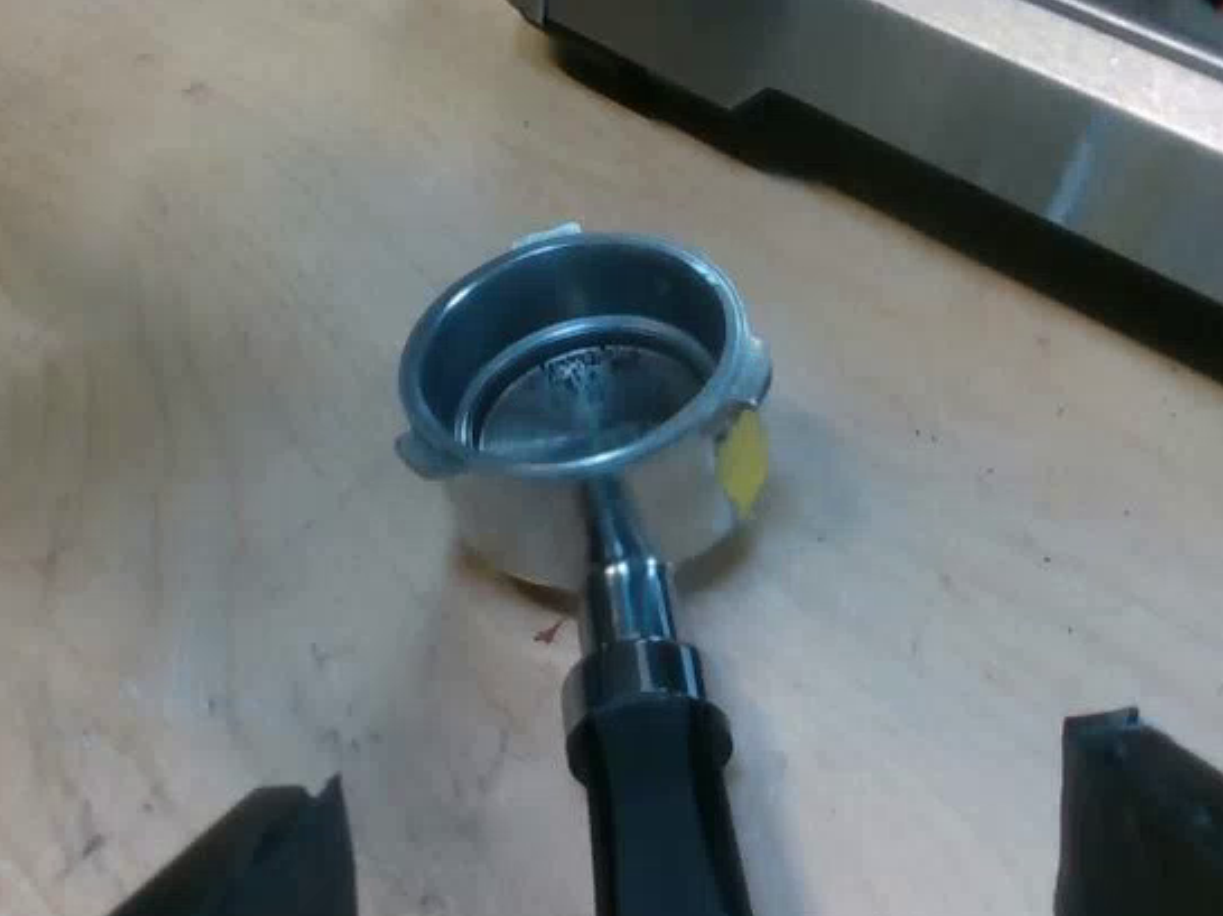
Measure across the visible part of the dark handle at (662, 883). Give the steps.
True size ≈ 2.1 cm
Opposite edges: (596, 891), (743, 874)
Size in the image = √((743 − 596)² + (891 − 874)²) = 148 px
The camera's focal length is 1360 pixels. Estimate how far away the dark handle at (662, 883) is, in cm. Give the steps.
Depth = focal length × true size ÷ size in the image = 1360 × 2.1 ÷ 148 = 19.3 cm
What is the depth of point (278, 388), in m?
0.282
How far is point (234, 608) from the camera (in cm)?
25.1
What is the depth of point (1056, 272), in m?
0.288
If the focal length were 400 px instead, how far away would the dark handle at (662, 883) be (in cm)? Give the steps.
Depth = focal length × true size ÷ size in the image = 400 × 2.1 ÷ 148 = 5.7 cm
